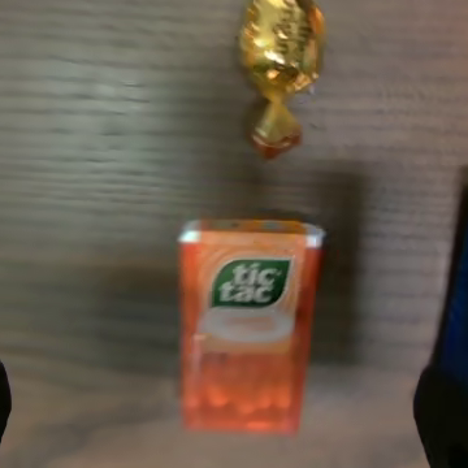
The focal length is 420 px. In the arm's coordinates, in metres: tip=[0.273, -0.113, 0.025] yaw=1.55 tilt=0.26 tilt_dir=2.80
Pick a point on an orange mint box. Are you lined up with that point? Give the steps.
Orange mint box: pixel (248, 324)
Spot straight below the gripper: (203, 352)
Gap right in the picture: about 0.012 m
Gap up in the picture: about 0.008 m
Picture right, in the arm's axes = (cos(yaw), sin(yaw)) = (cos(1.55), sin(1.55)) = (0.021, 1.000)
Picture up, in the arm's axes = (-sin(yaw), cos(yaw)) = (-1.000, 0.021)
Move = gap right * picture right + gap up * picture up = 0.012 * (0.021, 1.000) + 0.008 * (-1.000, 0.021) = (-0.008, 0.012) m
Target = tip + move = (0.273, -0.113) + (-0.008, 0.012) = (0.265, -0.101) m
Length of the move = sqrt((-0.008)^2 + 0.012^2) = 0.014 m
Lined up (within 0.02 m)? 0.014 < 0.02, so yes
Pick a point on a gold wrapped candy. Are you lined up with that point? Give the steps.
Gold wrapped candy: pixel (280, 65)
Spot straight below the gripper: (203, 352)
Gap right in the picture: about 0.018 m
Gap up in the picture: about 0.073 m
Picture right, in the arm's axes = (cos(yaw), sin(yaw)) = (cos(1.55), sin(1.55)) = (0.021, 1.000)
Picture up, in the arm's axes = (-sin(yaw), cos(yaw)) = (-1.000, 0.021)
Move = gap right * picture right + gap up * picture up = 0.018 * (0.021, 1.000) + 0.073 * (-1.000, 0.021) = (-0.073, 0.020) m
Target = tip + move = (0.273, -0.113) + (-0.073, 0.020) = (0.200, -0.093) m
Length of the move = sqrt((-0.073)^2 + 0.020^2) = 0.076 m
Lined up (within 0.02 m)? 0.076 >= 0.02, so no
